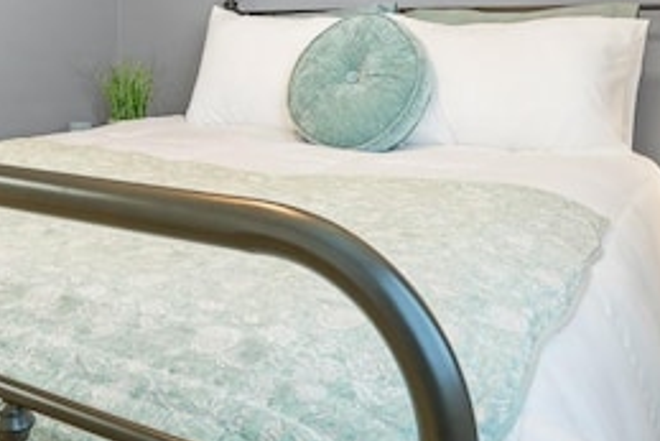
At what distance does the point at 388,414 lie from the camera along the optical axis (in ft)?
2.47

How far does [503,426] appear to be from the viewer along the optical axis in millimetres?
829

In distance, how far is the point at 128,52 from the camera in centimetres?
342

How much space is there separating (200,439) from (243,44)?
2.00m

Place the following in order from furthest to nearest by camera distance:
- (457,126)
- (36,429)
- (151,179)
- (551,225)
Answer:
(457,126), (151,179), (551,225), (36,429)

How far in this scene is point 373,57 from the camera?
221 centimetres

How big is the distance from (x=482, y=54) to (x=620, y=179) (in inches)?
21.1

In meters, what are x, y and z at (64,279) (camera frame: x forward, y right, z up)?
(0.96, -0.31, -0.07)

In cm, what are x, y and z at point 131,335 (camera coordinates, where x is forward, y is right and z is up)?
(84, -20, -11)

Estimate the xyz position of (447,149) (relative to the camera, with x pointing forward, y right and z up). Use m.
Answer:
(2.16, 0.29, 0.19)

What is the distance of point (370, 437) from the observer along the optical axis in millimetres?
728

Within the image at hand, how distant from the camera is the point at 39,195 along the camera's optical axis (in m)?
0.70

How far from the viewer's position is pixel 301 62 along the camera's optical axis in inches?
90.4

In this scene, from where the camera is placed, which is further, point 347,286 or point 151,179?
point 151,179

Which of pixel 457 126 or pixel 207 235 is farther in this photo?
pixel 457 126

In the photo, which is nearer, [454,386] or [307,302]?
[454,386]

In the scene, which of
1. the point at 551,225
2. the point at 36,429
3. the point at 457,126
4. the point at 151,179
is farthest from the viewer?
the point at 457,126

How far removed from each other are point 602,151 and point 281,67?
93cm

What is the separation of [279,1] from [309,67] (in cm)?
93

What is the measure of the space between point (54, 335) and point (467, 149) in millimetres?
1471

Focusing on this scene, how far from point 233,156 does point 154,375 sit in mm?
1235

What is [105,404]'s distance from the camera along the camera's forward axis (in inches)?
31.0

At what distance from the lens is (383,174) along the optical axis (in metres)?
1.76
